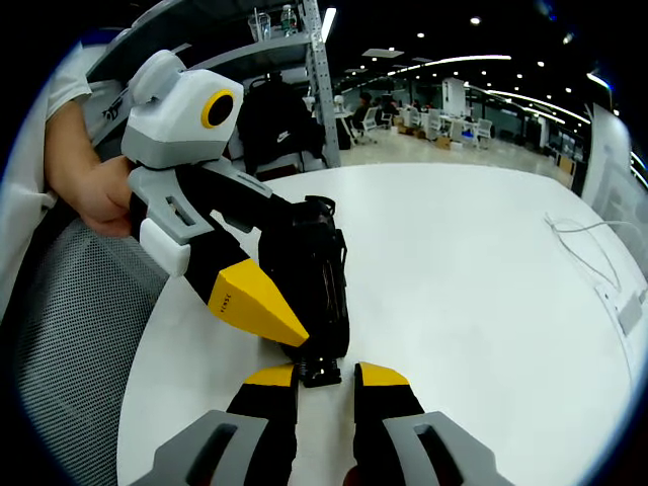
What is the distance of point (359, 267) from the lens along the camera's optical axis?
0.199 m

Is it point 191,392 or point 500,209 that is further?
point 500,209

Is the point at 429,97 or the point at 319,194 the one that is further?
the point at 429,97

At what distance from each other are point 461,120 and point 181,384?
4719mm

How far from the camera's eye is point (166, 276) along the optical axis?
0.242 metres

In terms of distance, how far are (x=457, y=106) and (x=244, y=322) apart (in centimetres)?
573.7

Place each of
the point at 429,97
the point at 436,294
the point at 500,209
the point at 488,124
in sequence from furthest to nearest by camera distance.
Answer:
the point at 429,97, the point at 488,124, the point at 500,209, the point at 436,294

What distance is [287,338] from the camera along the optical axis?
8.7cm

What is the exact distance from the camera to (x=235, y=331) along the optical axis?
16.0 centimetres

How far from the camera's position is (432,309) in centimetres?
15.4

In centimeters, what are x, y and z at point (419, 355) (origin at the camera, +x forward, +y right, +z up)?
(12.7, 6.4, -6.8)

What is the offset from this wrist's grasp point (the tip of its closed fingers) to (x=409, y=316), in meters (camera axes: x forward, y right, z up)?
(0.027, 0.060, 0.016)

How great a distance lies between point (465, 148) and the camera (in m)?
3.127

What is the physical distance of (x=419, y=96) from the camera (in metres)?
3.842

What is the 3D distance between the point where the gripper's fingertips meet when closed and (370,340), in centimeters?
3.2

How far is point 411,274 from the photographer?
18.4cm

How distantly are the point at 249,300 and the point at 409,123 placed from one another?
16.761 feet

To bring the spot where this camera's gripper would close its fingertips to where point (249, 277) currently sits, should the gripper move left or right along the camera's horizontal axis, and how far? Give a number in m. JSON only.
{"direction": "left", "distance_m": 0.036}

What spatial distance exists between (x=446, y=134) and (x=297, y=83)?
3.189m

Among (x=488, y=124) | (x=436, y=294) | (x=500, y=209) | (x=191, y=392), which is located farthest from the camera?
(x=488, y=124)

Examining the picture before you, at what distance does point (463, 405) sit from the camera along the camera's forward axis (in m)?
0.092

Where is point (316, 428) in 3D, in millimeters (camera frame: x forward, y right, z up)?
(99, -6, -103)

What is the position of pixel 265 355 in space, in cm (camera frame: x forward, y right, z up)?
(14.3, -4.5, -7.3)

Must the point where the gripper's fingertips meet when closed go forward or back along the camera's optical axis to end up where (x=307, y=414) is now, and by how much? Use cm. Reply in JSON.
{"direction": "back", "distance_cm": 1.9}

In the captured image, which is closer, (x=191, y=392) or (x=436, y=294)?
(x=191, y=392)

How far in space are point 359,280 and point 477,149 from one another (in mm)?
4684

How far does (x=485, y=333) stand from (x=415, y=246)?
0.381ft
